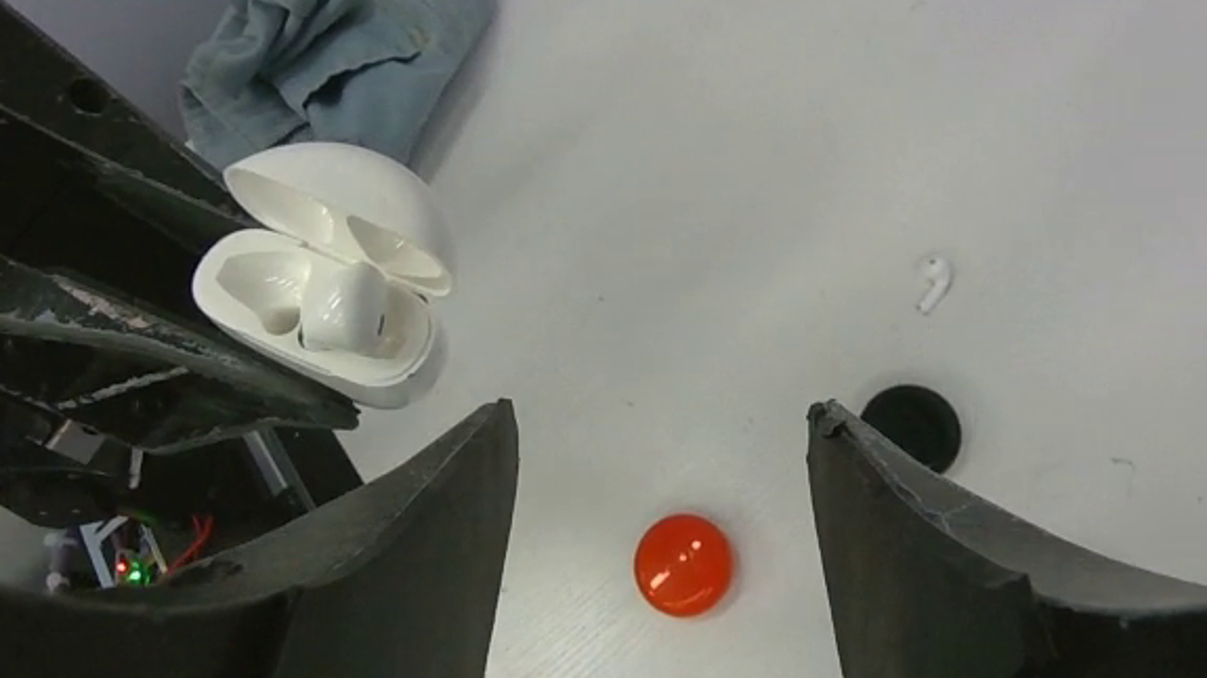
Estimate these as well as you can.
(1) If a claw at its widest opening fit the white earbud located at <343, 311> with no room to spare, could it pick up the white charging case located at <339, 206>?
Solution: no
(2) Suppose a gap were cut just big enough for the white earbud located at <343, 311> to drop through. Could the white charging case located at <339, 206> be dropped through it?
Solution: no
